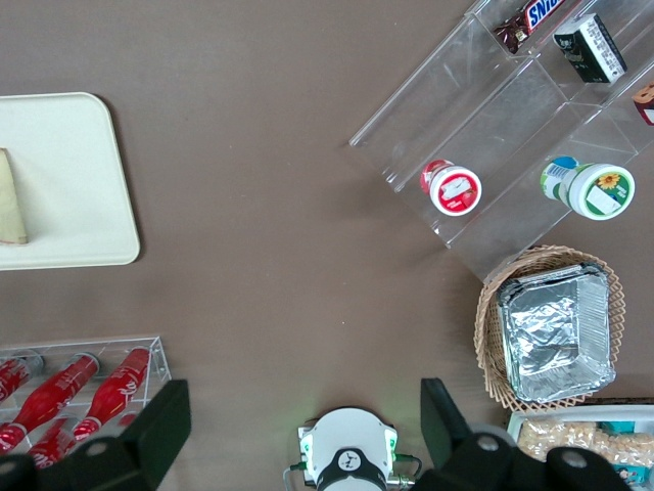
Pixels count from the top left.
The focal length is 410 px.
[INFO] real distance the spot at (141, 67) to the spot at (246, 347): 45.7 centimetres
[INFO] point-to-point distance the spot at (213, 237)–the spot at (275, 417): 36.4 centimetres
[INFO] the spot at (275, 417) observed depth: 75.5 centimetres
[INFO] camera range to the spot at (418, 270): 65.6 centimetres
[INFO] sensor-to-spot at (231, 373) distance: 72.0 centimetres
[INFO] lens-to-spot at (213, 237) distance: 63.2 centimetres
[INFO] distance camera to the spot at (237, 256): 64.3 centimetres
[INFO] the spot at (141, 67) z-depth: 54.9 centimetres
